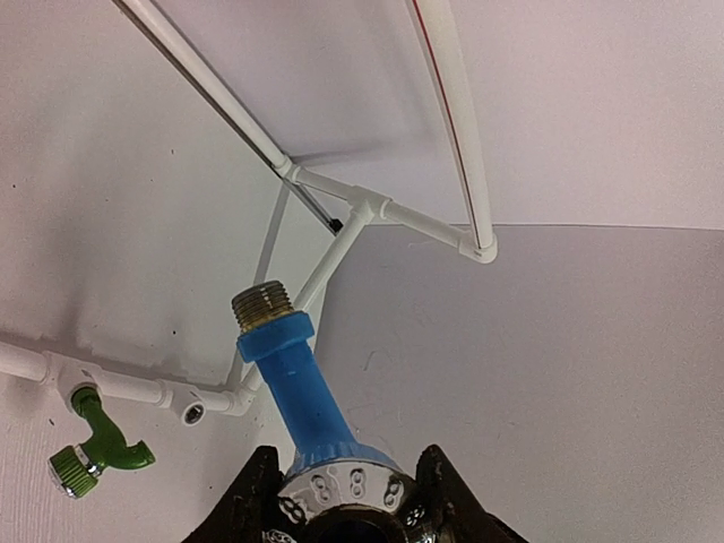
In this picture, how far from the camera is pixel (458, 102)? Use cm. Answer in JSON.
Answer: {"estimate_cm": 24.8}
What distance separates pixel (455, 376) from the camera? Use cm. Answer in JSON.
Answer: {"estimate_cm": 68.9}
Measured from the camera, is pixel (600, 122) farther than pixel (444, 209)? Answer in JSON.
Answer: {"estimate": false}
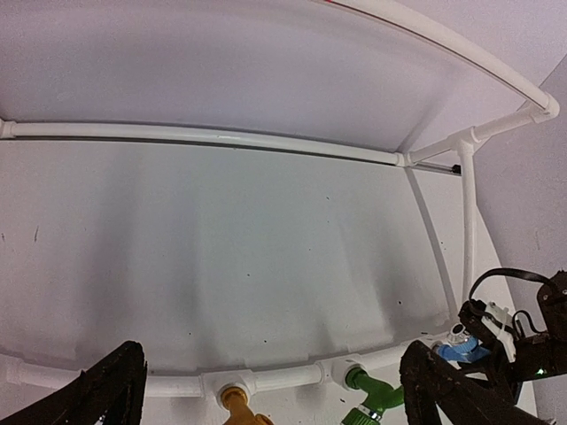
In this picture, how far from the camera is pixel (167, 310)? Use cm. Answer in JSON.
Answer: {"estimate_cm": 36.1}
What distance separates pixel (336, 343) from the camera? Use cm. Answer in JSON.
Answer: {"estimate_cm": 40.0}
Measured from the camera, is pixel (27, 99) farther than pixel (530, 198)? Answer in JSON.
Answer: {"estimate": false}
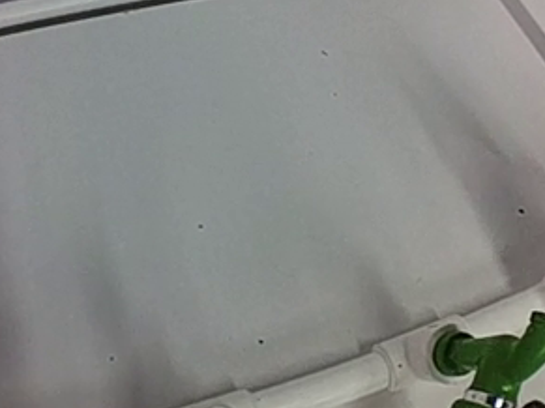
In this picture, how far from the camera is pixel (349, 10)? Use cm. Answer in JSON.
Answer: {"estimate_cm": 60.5}
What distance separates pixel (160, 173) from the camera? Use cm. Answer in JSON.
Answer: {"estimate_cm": 48.6}
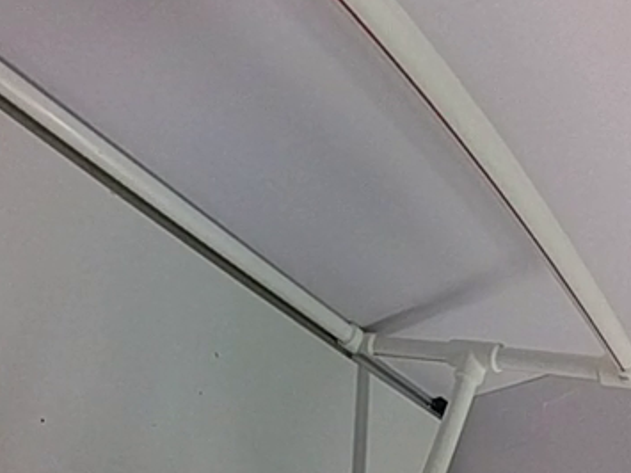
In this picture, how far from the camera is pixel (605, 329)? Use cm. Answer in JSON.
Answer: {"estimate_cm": 46.9}
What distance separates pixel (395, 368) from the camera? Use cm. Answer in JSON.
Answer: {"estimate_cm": 85.2}
